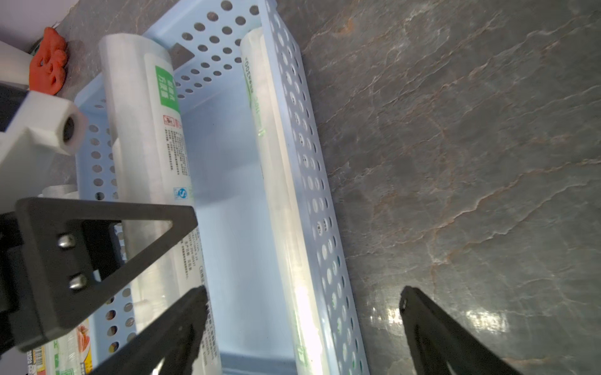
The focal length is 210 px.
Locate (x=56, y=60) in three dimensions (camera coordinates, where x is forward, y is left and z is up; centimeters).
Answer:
(41.9, 48.8, 22.9)

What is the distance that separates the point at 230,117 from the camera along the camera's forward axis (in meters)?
0.240

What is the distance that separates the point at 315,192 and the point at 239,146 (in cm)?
12.5

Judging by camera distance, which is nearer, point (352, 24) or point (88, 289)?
point (88, 289)

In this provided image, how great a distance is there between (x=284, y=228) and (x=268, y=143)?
6.3cm

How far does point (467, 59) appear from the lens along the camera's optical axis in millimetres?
153

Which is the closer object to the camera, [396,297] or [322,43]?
[396,297]

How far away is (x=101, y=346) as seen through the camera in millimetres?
202

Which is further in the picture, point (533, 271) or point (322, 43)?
point (322, 43)

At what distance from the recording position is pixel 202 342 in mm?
152

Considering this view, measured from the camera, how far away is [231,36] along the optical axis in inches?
7.19

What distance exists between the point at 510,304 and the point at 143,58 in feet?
1.016

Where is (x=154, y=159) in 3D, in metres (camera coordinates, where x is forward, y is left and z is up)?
(0.154, 0.107, 0.017)

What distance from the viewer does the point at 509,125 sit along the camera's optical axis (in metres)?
0.143

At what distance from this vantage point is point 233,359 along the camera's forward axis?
0.232 m

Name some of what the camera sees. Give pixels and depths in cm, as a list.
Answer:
- green-print roll (142, 146): 15.2 cm

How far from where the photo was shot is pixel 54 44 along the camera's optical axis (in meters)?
0.414

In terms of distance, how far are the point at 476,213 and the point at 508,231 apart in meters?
0.020
